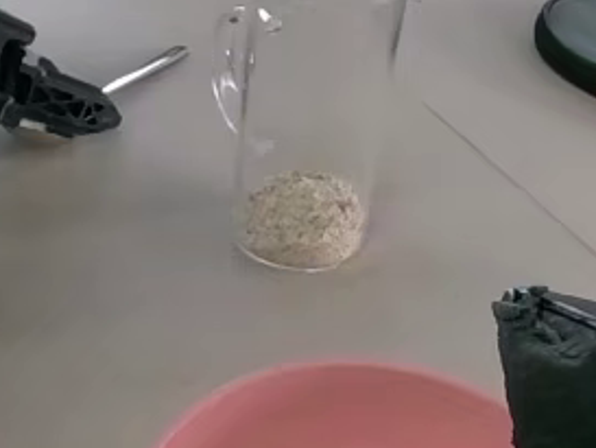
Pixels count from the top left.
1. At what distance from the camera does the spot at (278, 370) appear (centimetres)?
approximately 25.5 centimetres
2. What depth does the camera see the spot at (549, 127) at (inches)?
approximately 20.7 inches
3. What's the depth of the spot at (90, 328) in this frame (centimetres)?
approximately 34.2 centimetres
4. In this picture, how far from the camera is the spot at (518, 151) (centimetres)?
approximately 49.6 centimetres
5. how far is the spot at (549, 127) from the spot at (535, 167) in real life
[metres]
approximately 0.050 metres
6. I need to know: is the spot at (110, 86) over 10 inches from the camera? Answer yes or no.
yes
